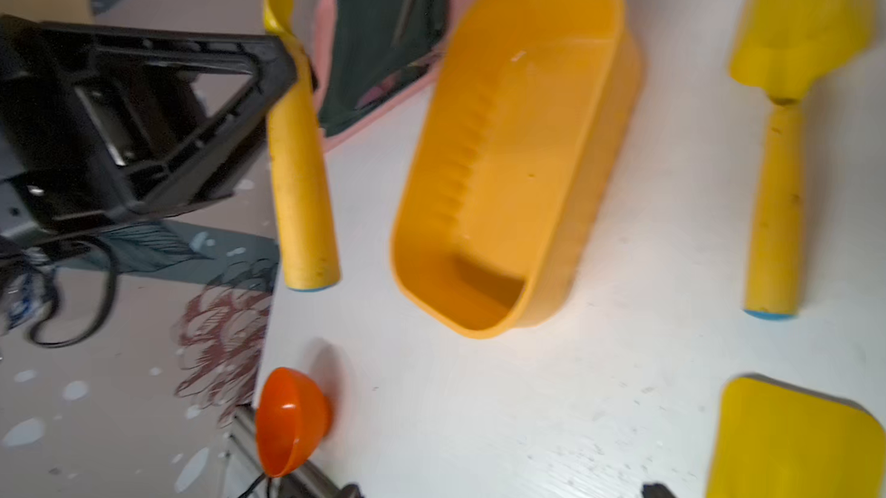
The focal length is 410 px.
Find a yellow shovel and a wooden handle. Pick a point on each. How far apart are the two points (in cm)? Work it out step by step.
Yellow shovel: pixel (810, 11), depth ≈ 21.4 cm
Wooden handle: pixel (777, 223), depth ≈ 20.9 cm
Offset in the image plane ≈ 10.7 cm
Depth offset = 21.4 - 20.9 = 0.5 cm
Total distance = sqrt(offset in the image plane^2 + depth offset^2) = sqrt(10.7^2 + 0.5^2) = 10.7 cm
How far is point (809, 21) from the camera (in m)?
0.213
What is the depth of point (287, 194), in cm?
16.9
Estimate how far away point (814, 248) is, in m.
0.221
